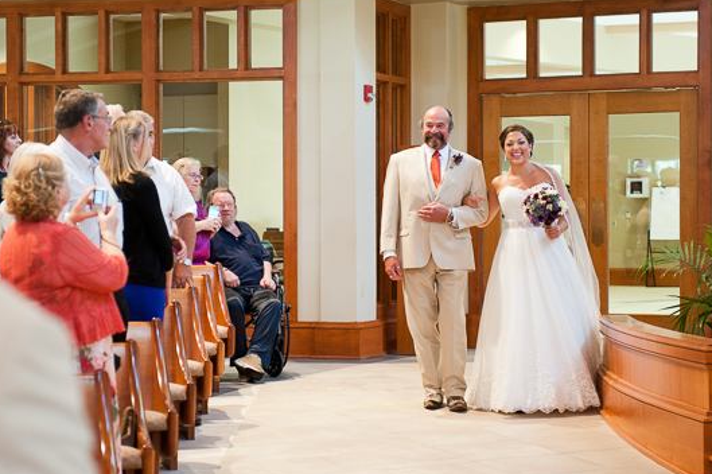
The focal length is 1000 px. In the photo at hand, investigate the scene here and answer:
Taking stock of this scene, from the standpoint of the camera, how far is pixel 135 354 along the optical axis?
3.78 meters

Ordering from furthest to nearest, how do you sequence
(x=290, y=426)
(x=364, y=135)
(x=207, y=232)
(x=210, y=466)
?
(x=364, y=135) → (x=207, y=232) → (x=290, y=426) → (x=210, y=466)

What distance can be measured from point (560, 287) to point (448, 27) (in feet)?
13.1

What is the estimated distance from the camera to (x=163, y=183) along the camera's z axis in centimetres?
590

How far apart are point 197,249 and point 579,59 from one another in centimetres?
431

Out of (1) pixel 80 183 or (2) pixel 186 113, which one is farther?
(2) pixel 186 113

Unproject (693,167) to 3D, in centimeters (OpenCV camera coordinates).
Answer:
(314, -65, 941)

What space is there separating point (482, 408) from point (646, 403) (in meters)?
1.43

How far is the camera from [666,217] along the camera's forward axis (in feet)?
31.4

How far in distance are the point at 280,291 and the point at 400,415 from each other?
207 centimetres

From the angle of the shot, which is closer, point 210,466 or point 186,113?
point 210,466

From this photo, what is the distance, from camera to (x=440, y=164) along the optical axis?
261 inches

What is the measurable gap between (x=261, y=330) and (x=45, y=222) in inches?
174

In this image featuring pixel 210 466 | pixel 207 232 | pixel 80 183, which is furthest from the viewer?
pixel 207 232

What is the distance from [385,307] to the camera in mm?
9499

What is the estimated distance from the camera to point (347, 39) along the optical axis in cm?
891

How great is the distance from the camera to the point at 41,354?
86cm

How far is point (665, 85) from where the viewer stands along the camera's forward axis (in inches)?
369

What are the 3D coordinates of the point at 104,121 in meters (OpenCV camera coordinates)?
(-1.08, -0.49, 4.23)

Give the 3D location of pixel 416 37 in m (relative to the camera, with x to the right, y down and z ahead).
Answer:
(0.59, -1.95, 9.73)

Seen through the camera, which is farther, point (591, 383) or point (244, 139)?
point (244, 139)

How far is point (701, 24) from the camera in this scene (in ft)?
30.5

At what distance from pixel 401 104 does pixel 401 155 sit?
3.10 metres
